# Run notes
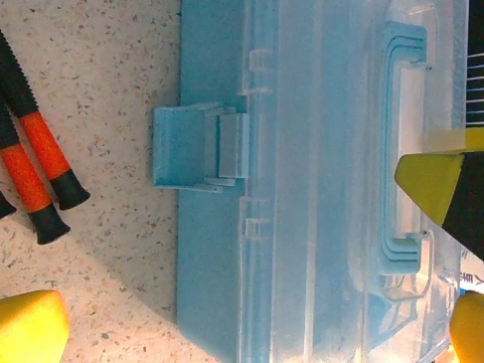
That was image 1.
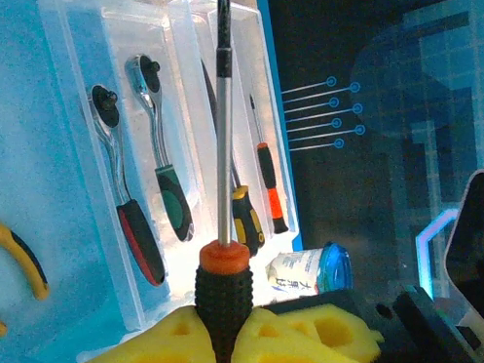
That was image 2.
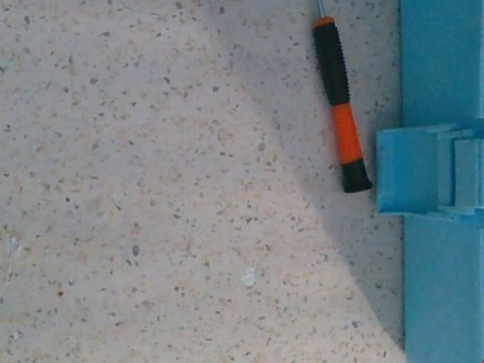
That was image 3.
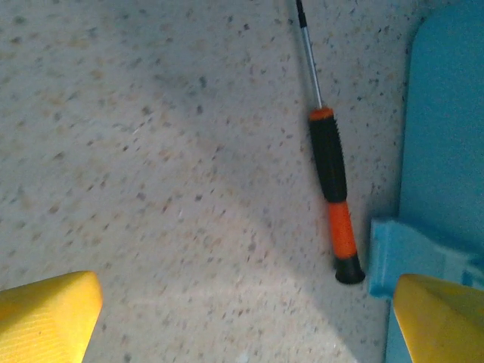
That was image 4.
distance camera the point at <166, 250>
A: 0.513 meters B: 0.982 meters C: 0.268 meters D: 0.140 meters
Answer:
D
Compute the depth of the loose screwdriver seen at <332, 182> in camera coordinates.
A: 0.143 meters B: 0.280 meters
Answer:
A
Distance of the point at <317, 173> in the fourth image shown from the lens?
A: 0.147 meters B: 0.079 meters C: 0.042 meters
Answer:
A
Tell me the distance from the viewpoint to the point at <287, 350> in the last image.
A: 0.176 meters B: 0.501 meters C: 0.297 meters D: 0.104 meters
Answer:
A
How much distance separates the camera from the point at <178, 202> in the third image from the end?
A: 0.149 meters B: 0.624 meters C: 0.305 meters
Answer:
C
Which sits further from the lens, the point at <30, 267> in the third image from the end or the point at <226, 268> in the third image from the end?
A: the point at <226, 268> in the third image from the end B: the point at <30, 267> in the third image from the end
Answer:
B
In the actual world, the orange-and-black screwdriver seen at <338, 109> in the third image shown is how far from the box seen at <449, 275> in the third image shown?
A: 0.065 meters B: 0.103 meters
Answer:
B
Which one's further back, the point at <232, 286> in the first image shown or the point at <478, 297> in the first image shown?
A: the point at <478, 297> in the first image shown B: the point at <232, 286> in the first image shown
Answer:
B
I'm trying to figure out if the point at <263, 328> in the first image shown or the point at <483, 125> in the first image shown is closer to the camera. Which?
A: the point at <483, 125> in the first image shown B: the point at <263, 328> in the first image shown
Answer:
B
